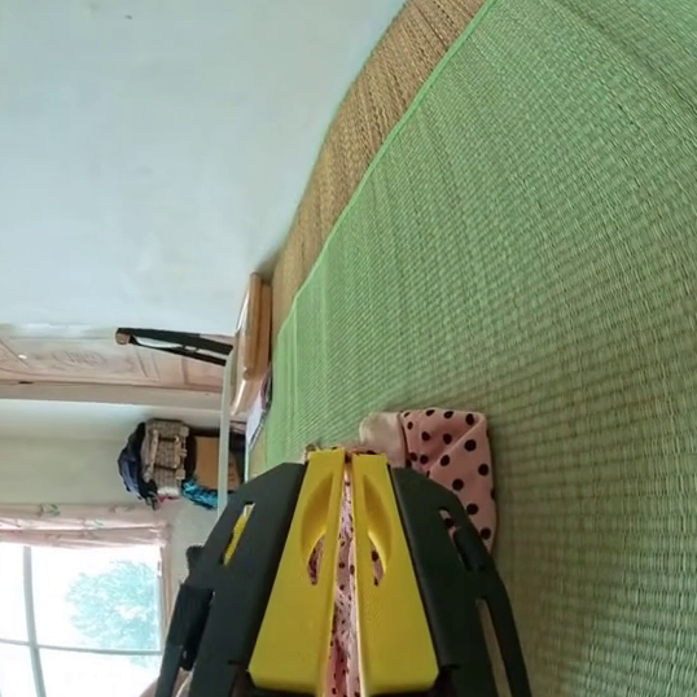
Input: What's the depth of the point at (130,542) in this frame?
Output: Approx. 2638 mm
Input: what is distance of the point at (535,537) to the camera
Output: Approx. 165 mm
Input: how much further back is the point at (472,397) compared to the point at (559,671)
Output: Approx. 133 mm
